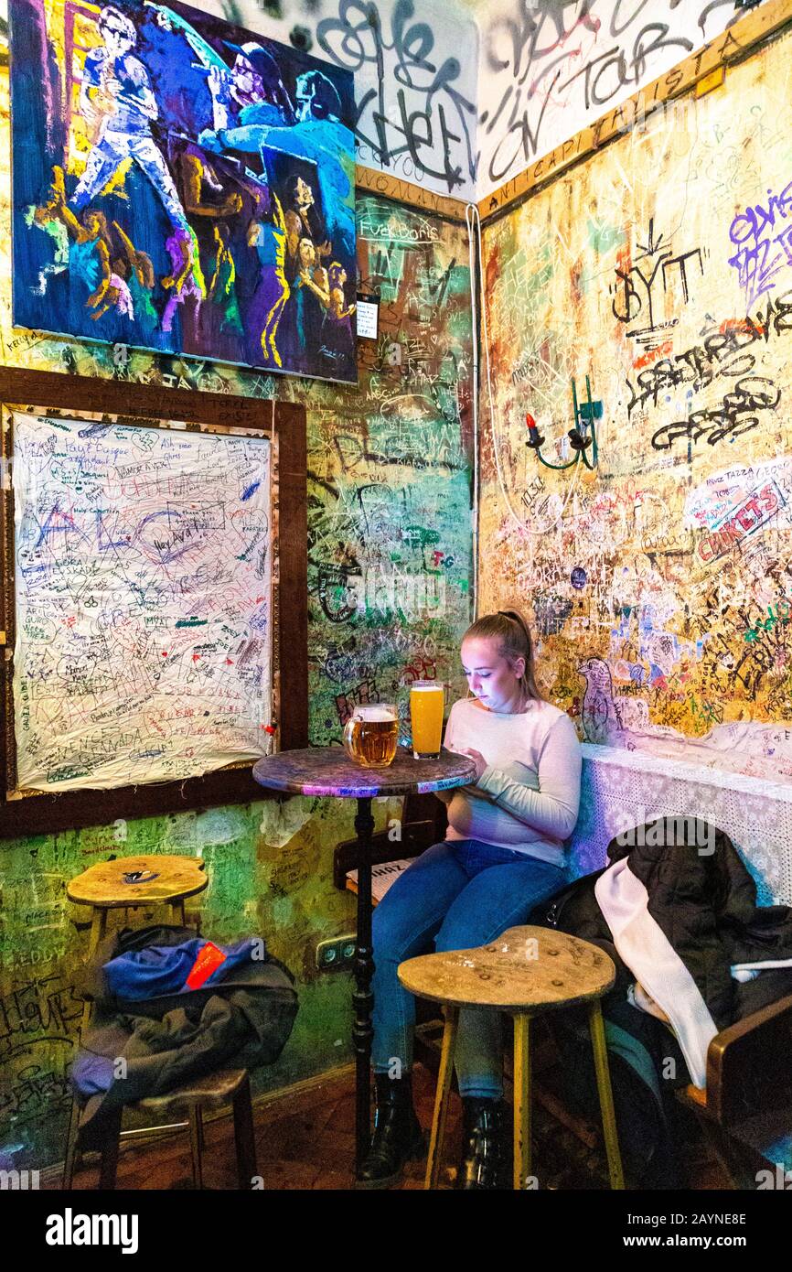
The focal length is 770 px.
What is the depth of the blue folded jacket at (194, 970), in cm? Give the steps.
Endpoints: (103, 984), (265, 947)
Physical size ≈ 38.0 cm
Apparent size = √((265 - 103)² + (984 - 947)²) = 166 px
Distance = focal length · physical size / apparent size = 770 · 38.0 / 166 = 176.3 cm
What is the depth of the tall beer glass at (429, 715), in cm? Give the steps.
Endpoints: (427, 681), (427, 758)
Physical size ≈ 20.5 cm
Apparent size = 758 - 681 = 77 px
Distance = focal length · physical size / apparent size = 770 · 20.5 / 77 = 205.0 cm
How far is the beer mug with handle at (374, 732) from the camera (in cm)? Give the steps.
Endpoints: (371, 704), (371, 768)
Physical size ≈ 16.2 cm
Apparent size = 768 - 704 = 64 px
Distance = focal length · physical size / apparent size = 770 · 16.2 / 64 = 194.9 cm
